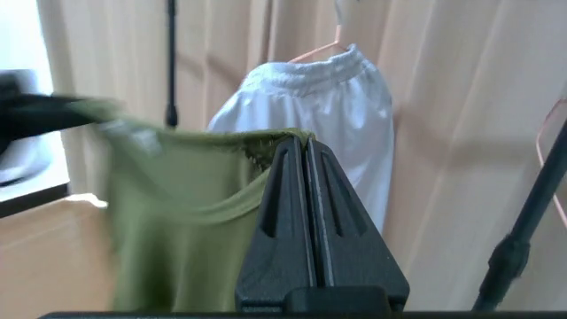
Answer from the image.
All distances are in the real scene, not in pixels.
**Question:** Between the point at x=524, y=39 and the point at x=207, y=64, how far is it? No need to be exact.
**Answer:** Roughly 63 centimetres.

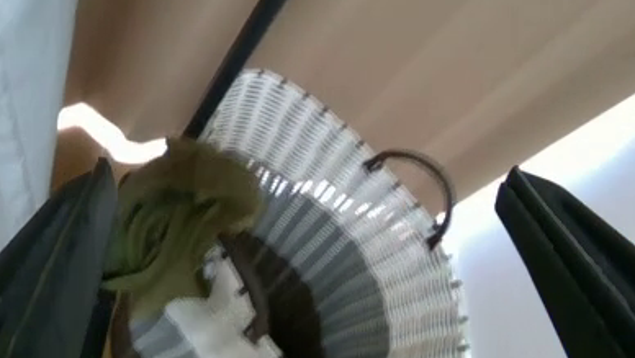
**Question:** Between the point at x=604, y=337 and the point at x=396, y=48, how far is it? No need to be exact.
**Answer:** Roughly 83 centimetres.

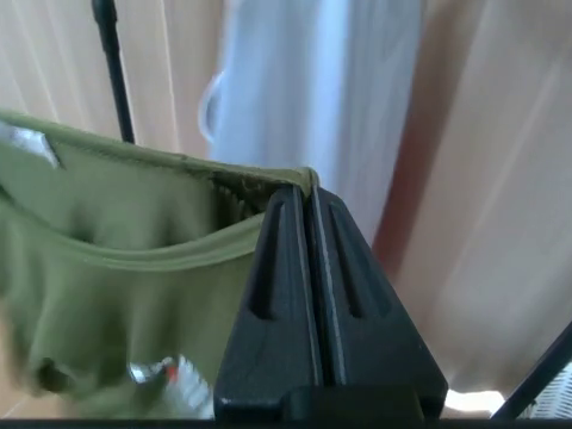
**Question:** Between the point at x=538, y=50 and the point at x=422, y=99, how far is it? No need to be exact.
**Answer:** Roughly 14 centimetres.

